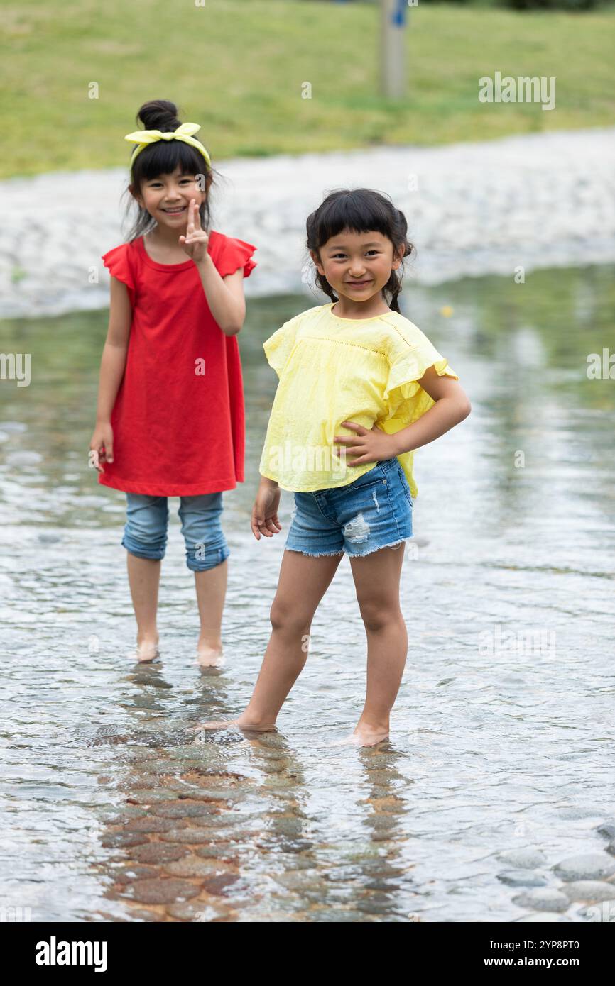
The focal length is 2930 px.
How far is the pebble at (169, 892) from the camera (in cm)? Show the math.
Edges: (131, 892), (198, 889)
Real size ≈ 13.8 cm
Size in the image = √((198 - 131)² + (892 - 889)²) = 67 px
Distance from the camera = focal length × real size / size in the image = 2930 × 13.8 / 67 = 603.5 cm
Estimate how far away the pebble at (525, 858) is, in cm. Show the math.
Edges: (497, 859), (546, 859)
Real size ≈ 10.6 cm
Size in the image = 546 - 497 = 49 px
Distance from the camera = focal length × real size / size in the image = 2930 × 10.6 / 49 = 633.8 cm
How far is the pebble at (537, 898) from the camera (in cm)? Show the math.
Edges: (512, 899), (569, 902)
Real size ≈ 11.6 cm
Size in the image = √((569 - 512)² + (902 - 899)²) = 57 px
Distance from the camera = focal length × real size / size in the image = 2930 × 11.6 / 57 = 596.3 cm
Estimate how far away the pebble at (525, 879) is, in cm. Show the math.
Edges: (497, 878), (546, 879)
Real size ≈ 10.3 cm
Size in the image = √((546 - 497)² + (879 - 878)²) = 49 px
Distance from the camera = focal length × real size / size in the image = 2930 × 10.3 / 49 = 615.9 cm
